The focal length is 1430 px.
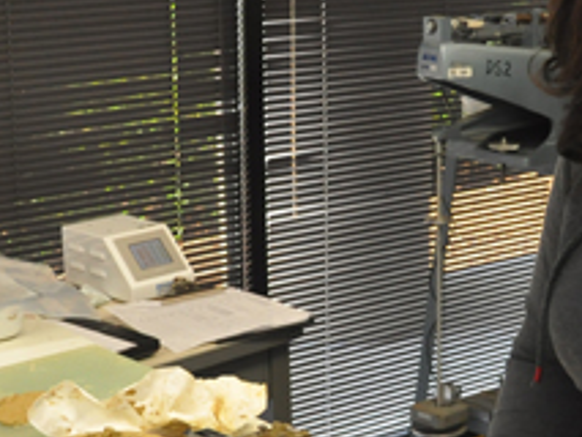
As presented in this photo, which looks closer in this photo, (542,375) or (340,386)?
(542,375)

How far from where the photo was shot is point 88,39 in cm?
324

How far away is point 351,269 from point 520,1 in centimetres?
92

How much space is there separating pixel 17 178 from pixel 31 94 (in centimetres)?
18

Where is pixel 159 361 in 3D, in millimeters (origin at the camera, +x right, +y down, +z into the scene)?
(-214, 238, 2400)

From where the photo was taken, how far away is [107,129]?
329cm

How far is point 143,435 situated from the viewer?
1.68m

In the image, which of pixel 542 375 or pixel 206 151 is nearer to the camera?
pixel 542 375

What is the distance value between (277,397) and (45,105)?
37.1 inches

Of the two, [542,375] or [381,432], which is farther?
[381,432]

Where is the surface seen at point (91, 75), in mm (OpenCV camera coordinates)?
(-427, -308, 3252)

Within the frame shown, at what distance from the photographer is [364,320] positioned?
382 cm

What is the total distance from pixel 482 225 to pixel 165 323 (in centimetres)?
168

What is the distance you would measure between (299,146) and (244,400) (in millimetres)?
1885

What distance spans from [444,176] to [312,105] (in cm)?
60

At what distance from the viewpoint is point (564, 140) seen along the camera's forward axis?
1.41m

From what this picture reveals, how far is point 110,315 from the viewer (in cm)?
262

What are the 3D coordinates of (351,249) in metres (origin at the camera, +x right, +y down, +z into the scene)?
(0.16, 0.08, 3.75)

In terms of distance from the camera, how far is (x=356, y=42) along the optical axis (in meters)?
3.64

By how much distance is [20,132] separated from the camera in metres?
3.17

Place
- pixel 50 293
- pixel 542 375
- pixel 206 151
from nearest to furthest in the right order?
pixel 542 375
pixel 50 293
pixel 206 151

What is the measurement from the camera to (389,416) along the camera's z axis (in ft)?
12.9

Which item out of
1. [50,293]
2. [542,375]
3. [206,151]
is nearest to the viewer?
[542,375]
